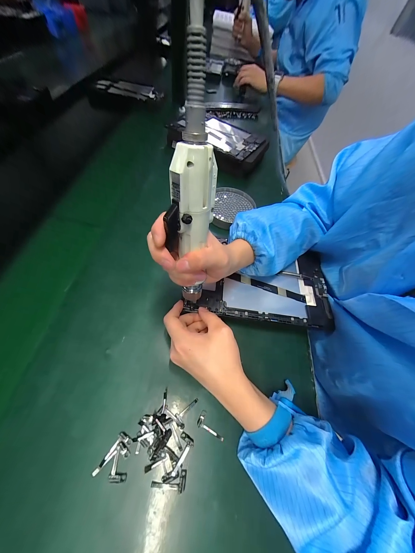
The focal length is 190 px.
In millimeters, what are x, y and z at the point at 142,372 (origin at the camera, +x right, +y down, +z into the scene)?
(-88, 131, 265)

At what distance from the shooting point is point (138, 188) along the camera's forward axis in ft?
1.440

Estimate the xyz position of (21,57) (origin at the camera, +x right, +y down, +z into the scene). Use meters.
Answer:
(-0.725, -0.856, 0.759)

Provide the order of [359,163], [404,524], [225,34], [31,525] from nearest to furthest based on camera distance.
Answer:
[404,524], [31,525], [359,163], [225,34]

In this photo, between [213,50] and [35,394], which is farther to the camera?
[213,50]

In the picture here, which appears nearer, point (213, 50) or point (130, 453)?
point (130, 453)

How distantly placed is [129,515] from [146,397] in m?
0.102

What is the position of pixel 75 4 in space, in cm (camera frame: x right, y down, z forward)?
(-71.3, -146.7, 105.0)

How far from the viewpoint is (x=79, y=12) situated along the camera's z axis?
3.483 ft

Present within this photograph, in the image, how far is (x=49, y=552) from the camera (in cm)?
18.2

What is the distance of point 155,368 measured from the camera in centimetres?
26.9

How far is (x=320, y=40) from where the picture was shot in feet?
2.322

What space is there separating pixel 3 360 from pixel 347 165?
54.1 centimetres

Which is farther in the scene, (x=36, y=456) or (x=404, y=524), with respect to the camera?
(x=36, y=456)

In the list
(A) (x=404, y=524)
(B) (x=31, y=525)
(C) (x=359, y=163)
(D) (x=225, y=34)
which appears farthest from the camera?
(D) (x=225, y=34)

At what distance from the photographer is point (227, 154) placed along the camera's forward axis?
1.556ft

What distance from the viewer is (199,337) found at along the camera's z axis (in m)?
0.234

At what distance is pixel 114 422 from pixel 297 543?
8.23 inches

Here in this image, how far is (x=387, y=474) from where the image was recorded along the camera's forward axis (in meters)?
0.198

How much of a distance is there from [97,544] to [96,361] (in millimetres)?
167

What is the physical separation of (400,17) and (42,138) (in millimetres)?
2365

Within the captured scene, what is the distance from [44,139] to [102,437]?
0.895 metres

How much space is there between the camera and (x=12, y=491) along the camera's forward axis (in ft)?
0.639
